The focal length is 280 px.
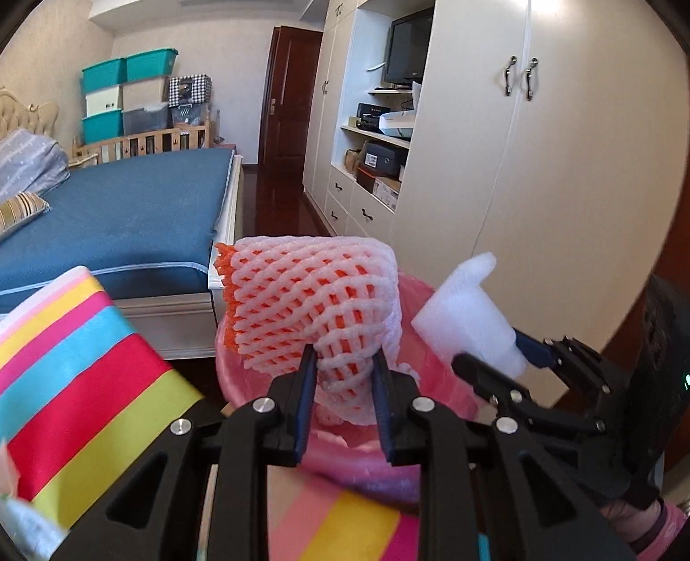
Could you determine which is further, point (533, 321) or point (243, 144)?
point (243, 144)

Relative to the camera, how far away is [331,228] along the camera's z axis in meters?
1.98

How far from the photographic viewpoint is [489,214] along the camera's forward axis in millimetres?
668

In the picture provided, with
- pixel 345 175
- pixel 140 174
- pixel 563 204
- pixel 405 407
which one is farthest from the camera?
pixel 345 175

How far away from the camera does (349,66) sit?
4.929ft

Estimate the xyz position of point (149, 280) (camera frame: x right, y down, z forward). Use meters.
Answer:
(-0.525, -0.003, 0.611)

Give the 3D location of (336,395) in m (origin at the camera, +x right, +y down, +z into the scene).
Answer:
(-0.004, 0.050, 0.114)

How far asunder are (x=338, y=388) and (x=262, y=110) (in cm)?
393.5

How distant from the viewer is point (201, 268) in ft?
2.15

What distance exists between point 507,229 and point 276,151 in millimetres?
3416

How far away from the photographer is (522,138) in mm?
514

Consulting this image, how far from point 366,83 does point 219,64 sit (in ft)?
8.03

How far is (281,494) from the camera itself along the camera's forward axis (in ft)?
0.44

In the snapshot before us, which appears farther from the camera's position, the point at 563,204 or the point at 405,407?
the point at 563,204

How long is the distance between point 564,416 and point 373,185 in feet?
4.40

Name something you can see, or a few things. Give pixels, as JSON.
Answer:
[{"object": "foam fruit net", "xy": [308, 300]}, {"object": "striped mat", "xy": [88, 363]}]

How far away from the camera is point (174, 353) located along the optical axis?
75.2 centimetres

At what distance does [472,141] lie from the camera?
2.217ft
